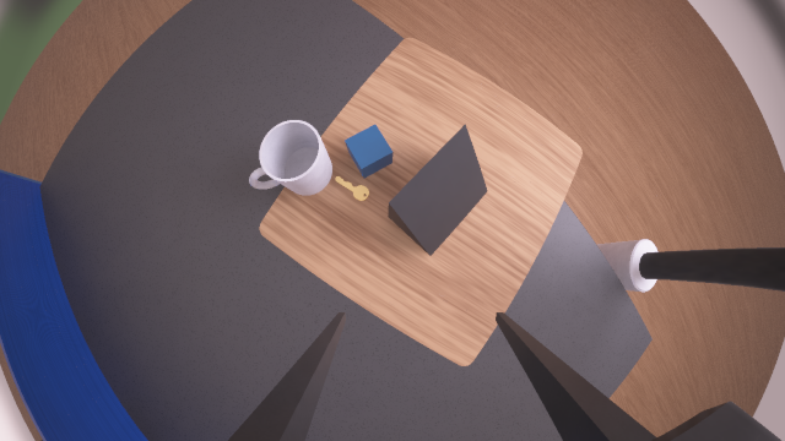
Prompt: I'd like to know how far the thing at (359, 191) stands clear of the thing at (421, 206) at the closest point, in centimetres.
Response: 3.7 centimeters

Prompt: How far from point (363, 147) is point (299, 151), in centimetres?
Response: 9.8 centimeters

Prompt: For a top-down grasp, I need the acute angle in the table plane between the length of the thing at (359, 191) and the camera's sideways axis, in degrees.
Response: 32°

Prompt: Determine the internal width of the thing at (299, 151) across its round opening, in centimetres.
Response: 6.8 centimeters

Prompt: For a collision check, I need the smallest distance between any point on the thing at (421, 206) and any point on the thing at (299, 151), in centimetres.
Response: 9.0 centimeters

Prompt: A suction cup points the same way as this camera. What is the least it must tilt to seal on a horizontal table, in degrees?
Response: 7°

